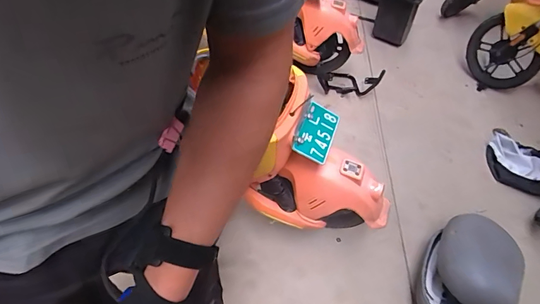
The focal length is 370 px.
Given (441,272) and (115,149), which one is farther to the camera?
(441,272)

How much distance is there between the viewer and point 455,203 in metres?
1.539

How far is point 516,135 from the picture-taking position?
165.5cm

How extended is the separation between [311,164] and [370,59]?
4.639 feet

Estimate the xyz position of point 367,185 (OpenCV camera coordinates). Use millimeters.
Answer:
(285, 97, 1060)

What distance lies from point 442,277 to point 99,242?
99.9 centimetres

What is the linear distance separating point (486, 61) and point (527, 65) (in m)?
0.217

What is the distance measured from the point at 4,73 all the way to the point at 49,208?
15.8 cm

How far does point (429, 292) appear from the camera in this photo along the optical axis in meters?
1.093

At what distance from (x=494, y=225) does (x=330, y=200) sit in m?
0.538

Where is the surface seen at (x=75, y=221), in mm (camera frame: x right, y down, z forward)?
(-186, 67, 363)

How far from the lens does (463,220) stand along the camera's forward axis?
3.799 ft

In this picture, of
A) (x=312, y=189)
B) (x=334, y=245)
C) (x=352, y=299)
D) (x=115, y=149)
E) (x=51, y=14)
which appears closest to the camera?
(x=51, y=14)

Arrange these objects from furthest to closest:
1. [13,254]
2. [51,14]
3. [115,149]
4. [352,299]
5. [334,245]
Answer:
[334,245]
[352,299]
[13,254]
[115,149]
[51,14]

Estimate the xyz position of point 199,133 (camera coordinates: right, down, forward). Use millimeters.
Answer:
(-61, -16, 329)

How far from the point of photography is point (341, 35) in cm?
187.3

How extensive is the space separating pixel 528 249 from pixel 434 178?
0.472 m

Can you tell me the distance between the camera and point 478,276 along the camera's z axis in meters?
1.017

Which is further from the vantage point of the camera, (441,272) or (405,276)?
(405,276)

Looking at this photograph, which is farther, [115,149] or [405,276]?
[405,276]

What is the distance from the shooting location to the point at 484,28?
7.052 ft

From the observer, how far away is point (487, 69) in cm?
203.2

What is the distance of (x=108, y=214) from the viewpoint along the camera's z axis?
379 millimetres
